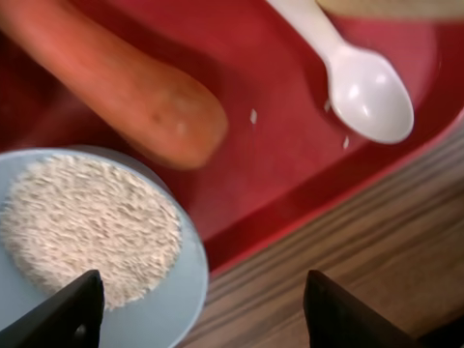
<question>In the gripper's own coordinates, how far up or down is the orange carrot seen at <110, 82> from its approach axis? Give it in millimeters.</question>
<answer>up 51 millimeters</answer>
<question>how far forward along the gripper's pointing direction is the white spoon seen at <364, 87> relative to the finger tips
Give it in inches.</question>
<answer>3.5 inches</answer>
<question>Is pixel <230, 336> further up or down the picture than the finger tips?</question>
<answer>down</answer>
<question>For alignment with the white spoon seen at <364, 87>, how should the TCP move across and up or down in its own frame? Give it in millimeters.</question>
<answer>right 80 millimeters, then up 43 millimeters</answer>
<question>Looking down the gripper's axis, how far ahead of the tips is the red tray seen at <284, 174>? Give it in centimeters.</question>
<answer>8.8 centimeters</answer>
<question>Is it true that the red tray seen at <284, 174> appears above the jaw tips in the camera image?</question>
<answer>yes</answer>
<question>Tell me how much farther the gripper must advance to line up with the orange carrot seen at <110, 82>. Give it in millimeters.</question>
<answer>54 millimeters</answer>
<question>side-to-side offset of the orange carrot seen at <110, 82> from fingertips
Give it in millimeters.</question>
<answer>left 36 millimeters</answer>
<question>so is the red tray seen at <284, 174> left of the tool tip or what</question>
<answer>no</answer>
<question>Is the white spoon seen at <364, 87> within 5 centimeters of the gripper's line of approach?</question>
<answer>no</answer>
